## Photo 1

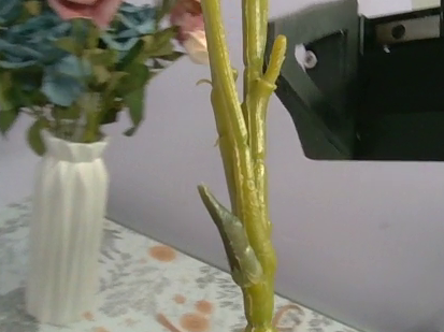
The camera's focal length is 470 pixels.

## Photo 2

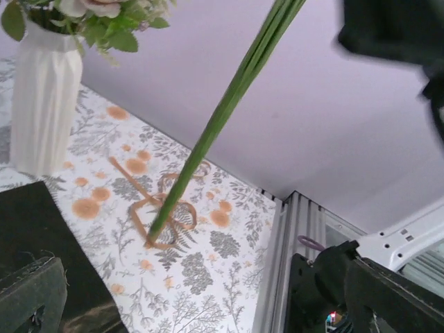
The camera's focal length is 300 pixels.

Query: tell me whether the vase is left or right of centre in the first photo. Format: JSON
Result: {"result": "left"}
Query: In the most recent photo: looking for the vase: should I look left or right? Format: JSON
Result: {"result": "left"}
